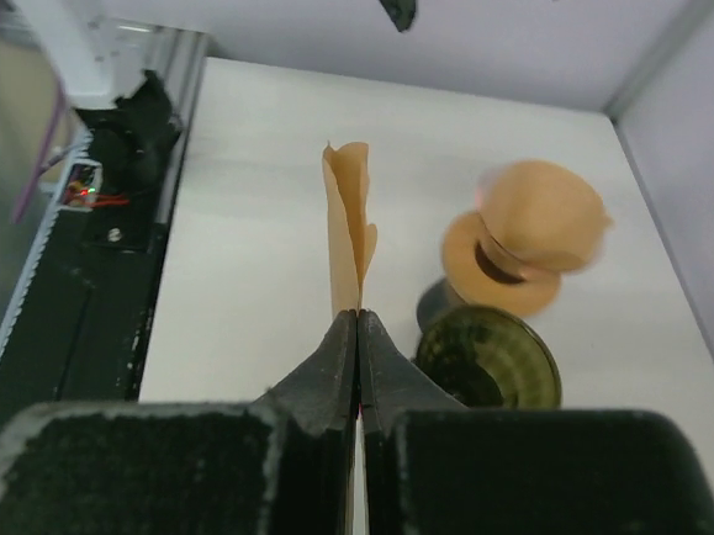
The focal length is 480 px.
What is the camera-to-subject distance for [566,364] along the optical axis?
0.582 metres

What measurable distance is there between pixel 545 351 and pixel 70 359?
1.441ft

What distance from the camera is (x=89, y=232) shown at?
542mm

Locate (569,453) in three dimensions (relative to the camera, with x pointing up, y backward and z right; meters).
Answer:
(-0.013, -0.032, 0.014)

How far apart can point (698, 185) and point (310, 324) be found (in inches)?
23.64

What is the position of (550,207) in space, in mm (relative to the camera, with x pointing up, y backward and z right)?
(55, -444, 180)

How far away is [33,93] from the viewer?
642mm

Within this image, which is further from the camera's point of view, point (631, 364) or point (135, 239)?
point (631, 364)

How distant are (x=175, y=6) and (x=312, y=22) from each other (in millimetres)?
206

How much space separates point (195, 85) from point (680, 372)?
76.8 centimetres

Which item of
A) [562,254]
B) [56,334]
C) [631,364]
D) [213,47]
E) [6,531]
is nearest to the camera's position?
[6,531]

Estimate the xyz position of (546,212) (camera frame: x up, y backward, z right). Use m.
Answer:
(0.051, -0.447, 0.177)

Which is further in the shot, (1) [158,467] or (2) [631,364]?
(2) [631,364]

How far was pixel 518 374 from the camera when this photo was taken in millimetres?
360

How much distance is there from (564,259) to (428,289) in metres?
0.228

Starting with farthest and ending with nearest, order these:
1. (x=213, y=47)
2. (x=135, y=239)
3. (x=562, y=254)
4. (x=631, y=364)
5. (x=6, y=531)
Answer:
(x=213, y=47) → (x=631, y=364) → (x=135, y=239) → (x=562, y=254) → (x=6, y=531)

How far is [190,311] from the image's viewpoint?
52.7 cm

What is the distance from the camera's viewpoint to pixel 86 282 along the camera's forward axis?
0.515 m

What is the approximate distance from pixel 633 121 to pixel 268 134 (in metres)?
0.633

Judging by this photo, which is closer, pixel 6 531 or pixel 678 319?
pixel 6 531

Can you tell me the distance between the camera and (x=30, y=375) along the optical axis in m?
0.458

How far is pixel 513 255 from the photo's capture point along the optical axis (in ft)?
1.254

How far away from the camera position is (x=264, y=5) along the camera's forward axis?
2.369 ft
